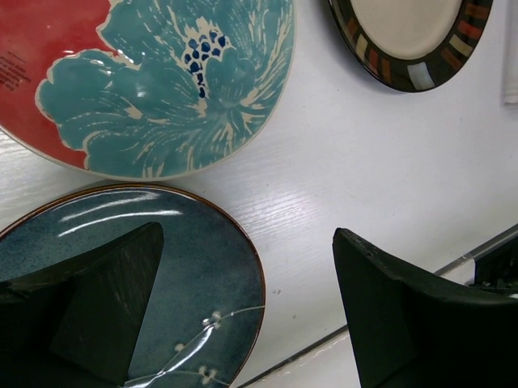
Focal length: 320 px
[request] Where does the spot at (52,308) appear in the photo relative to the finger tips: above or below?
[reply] below
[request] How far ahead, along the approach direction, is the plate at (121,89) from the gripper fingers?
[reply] 4.0 inches
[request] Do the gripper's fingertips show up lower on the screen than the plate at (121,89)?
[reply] yes
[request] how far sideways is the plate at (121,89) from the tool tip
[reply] 3.3 inches left
